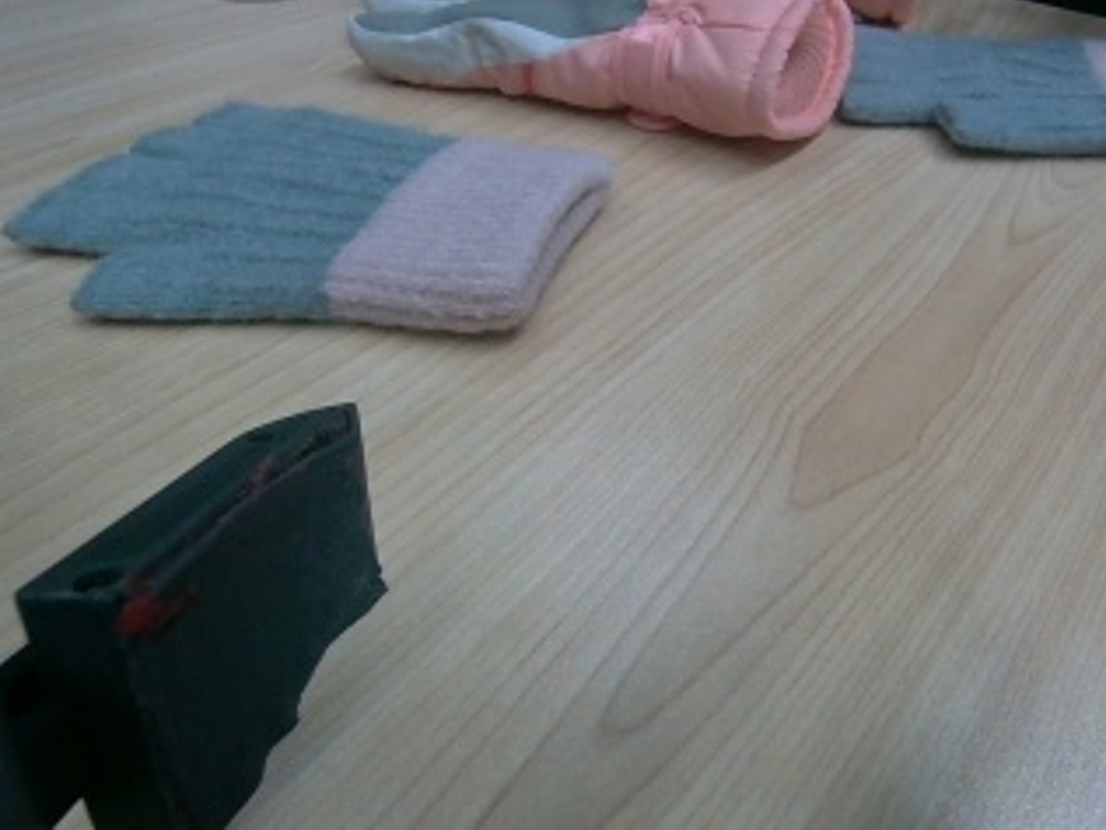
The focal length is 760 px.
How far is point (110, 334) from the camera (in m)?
0.19
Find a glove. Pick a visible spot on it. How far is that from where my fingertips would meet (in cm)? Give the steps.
Where the fingertips would meet: at (740, 453), depth ≈ 11.2 cm
Glove: at (271, 211), depth ≈ 21.2 cm
Forward = object depth − fingertip depth = 21.2 − 11.2 = 10.0 cm
Right of the fingertips ≈ -12.2 cm
Down from the fingertips ≈ -6.2 cm
Distance = √(forward² + right² + down²) = √(10.0² + (-12.2)² + (-6.2)²) = 16.9 cm
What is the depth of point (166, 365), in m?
0.18
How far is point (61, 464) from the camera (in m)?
0.16
